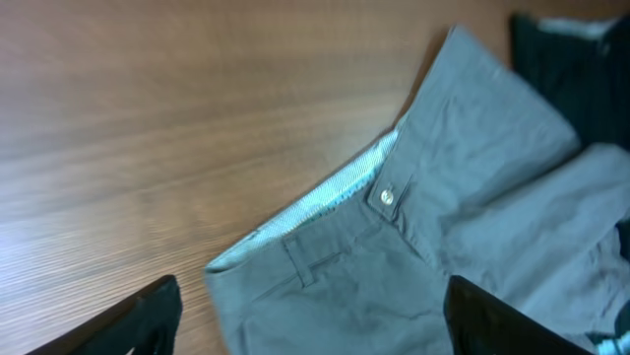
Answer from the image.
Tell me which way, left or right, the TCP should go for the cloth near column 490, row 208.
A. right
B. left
A
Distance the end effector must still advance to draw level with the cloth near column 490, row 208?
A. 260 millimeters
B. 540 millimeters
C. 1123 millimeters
A
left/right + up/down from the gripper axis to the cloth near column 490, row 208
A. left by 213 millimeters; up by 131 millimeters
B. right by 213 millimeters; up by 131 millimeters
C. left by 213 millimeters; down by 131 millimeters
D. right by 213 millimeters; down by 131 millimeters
D
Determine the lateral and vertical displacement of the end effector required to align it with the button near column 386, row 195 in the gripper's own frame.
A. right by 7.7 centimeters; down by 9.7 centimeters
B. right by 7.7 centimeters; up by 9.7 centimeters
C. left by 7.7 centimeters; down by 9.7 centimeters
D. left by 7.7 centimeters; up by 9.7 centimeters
A
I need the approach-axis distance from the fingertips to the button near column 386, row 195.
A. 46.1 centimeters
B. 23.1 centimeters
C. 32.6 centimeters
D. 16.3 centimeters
B
